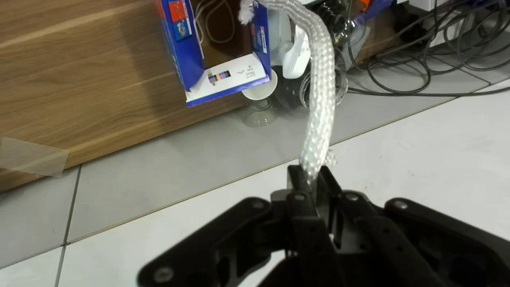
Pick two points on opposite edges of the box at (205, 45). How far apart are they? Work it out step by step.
Physical size ≈ 16.9 cm
Edges: (169, 54), (268, 30)
Size in the image = √((268 − 169)² + (54 − 30)²) = 102 px
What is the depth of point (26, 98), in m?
0.65
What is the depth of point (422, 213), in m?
0.12
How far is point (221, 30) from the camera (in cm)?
68.5
